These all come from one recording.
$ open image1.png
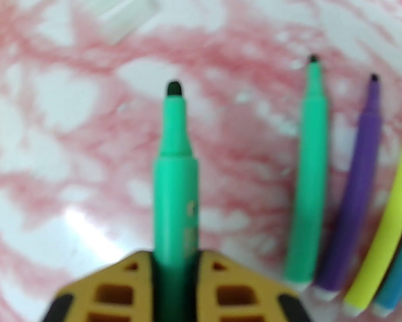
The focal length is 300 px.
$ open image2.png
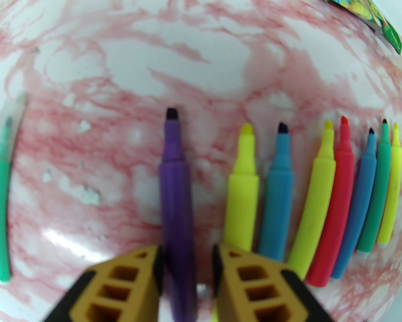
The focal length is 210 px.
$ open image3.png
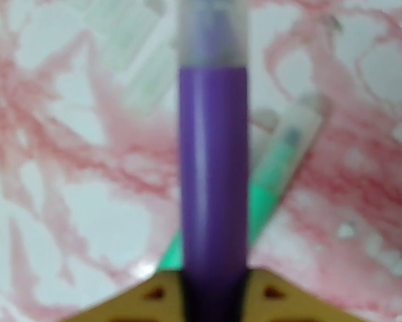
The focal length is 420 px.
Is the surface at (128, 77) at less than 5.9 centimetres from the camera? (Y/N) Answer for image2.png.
N.
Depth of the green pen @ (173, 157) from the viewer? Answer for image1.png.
8.8 centimetres.
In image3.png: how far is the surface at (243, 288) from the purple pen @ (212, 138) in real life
3.3 centimetres.
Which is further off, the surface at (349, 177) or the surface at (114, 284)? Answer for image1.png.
The surface at (349, 177).
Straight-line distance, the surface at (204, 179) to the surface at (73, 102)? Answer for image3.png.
15.8 centimetres.
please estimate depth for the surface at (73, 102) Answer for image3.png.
22.0 centimetres.
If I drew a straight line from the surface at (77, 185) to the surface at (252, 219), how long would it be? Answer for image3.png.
10.0 centimetres.
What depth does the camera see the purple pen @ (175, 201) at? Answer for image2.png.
9.1 centimetres.
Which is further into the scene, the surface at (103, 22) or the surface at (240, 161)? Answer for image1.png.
The surface at (103, 22).
